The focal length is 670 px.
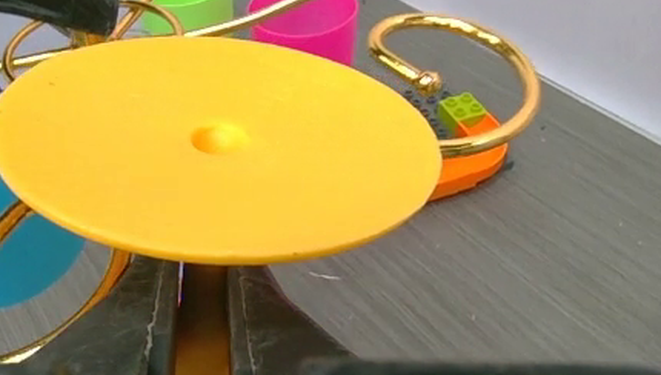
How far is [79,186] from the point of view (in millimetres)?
91

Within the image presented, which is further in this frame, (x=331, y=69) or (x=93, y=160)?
(x=331, y=69)

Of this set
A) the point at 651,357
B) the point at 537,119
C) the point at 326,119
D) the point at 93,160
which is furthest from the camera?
the point at 537,119

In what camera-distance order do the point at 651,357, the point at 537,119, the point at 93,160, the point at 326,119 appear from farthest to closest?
the point at 537,119 > the point at 651,357 > the point at 326,119 > the point at 93,160

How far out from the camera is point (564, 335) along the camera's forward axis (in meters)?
0.50

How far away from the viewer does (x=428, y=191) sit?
105 millimetres

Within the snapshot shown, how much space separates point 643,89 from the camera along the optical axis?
2.183ft

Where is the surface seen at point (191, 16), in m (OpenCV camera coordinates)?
(-0.114, -0.140, 0.532)

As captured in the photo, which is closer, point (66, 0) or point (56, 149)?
point (56, 149)

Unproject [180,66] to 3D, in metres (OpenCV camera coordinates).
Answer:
(-0.030, -0.024, 0.131)

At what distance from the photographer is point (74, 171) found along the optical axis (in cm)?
9.5

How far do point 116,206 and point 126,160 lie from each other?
0.01 metres

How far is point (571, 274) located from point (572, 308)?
0.106ft

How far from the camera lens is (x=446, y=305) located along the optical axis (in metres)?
0.52

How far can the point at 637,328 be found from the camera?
0.51 m

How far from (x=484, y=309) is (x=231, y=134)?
0.43 meters

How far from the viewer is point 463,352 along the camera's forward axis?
0.49 meters

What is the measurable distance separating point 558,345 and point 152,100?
0.44m

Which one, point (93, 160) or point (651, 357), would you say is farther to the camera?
point (651, 357)

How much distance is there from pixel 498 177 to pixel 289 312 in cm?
53.9

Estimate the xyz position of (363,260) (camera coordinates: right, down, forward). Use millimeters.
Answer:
(24, 59, 547)

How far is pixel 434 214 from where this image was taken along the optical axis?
0.58 meters

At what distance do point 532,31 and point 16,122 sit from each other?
0.70m
